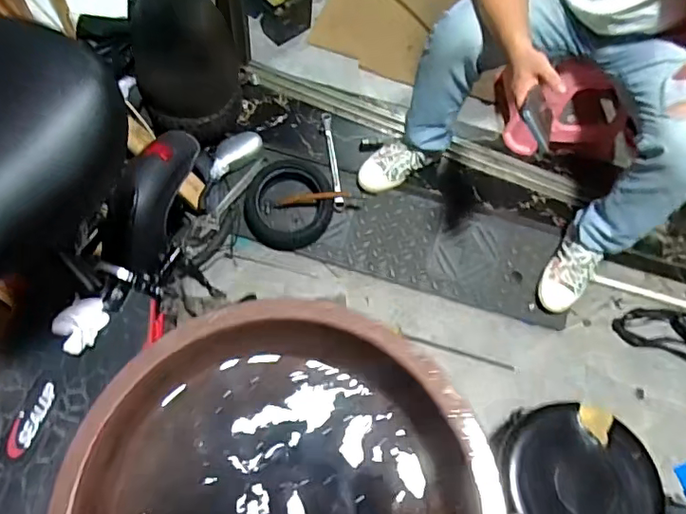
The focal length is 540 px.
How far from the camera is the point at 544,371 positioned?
53.89 inches

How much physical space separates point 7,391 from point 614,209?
1227 mm

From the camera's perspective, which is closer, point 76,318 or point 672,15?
point 76,318

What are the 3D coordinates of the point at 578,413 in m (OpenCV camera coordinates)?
(0.481, 0.322, 1.139)

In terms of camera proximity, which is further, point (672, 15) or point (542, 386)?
point (542, 386)

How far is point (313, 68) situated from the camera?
166.3cm

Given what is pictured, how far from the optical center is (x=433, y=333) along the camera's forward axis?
55.25 inches

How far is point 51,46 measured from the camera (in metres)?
0.623

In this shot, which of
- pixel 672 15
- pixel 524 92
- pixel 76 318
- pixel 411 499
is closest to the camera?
pixel 411 499

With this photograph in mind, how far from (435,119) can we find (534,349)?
2.027 feet

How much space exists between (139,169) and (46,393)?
387mm

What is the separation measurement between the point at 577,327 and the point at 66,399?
1.189 m

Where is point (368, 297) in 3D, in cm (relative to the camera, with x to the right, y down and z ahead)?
(6.5, 10.3, 139.7)

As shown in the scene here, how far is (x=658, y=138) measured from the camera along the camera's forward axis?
1072 millimetres

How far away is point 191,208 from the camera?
1423mm

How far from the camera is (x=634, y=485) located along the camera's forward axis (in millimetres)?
1077

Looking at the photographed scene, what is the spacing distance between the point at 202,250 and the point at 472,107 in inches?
35.32

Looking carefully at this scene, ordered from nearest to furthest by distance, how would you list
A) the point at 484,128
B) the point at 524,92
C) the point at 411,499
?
the point at 411,499 < the point at 524,92 < the point at 484,128

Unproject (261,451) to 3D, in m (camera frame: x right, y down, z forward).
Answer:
(-0.084, 0.201, 0.557)

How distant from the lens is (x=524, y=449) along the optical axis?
1.112m

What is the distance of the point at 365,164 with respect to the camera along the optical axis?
4.770 feet

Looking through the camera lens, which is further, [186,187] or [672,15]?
[186,187]

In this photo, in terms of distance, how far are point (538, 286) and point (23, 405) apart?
1.161 meters
